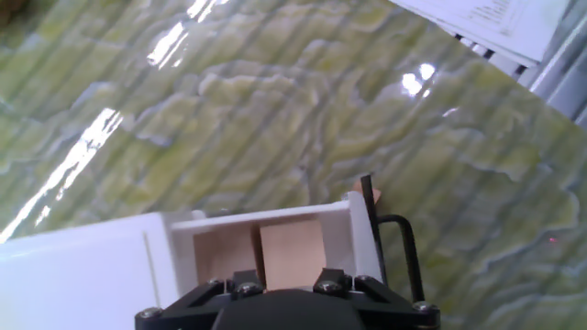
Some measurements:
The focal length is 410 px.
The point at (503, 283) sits 18in from the camera.
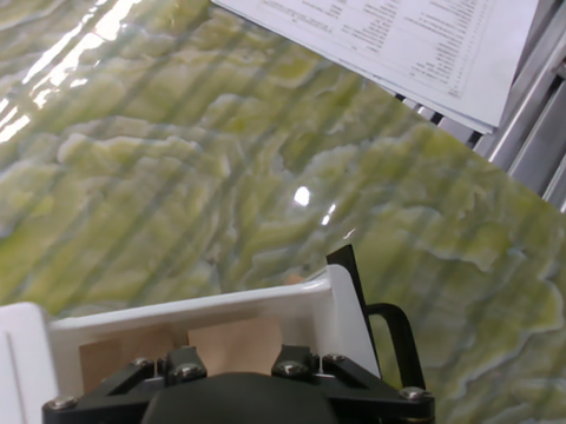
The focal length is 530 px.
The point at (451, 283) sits 19in from the camera.
